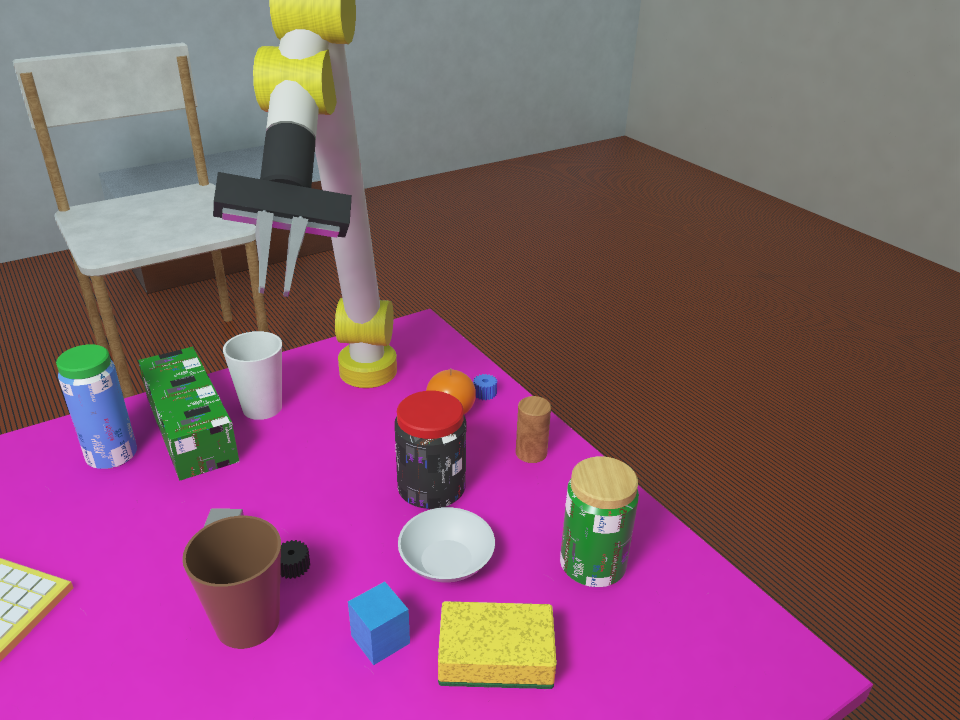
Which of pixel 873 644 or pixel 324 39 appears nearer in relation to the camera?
pixel 324 39

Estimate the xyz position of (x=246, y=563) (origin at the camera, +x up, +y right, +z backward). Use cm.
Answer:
(-20.9, -24.0, -82.3)

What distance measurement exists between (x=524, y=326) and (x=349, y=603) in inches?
73.79

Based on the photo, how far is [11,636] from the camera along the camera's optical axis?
78.5cm

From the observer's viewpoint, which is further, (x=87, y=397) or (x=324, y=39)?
(x=87, y=397)

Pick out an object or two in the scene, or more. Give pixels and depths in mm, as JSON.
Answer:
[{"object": "jar", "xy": [430, 449], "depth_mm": 906}, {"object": "gear", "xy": [294, 559], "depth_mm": 865}]

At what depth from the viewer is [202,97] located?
301.5 centimetres

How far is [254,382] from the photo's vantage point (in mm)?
1061

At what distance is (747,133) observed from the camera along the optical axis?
11.874 feet

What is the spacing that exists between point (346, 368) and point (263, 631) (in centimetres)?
44.7

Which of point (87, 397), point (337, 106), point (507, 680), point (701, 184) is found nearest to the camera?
point (507, 680)

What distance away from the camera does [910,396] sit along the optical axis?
2.31 meters

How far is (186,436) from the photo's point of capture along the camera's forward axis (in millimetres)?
970

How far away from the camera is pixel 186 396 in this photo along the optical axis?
103.3 cm

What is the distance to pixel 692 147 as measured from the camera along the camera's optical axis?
3917 mm

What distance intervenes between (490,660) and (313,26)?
63.8cm

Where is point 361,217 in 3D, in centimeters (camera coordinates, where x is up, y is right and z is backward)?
(17.7, -14.7, -99.4)

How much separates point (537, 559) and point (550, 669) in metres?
0.17
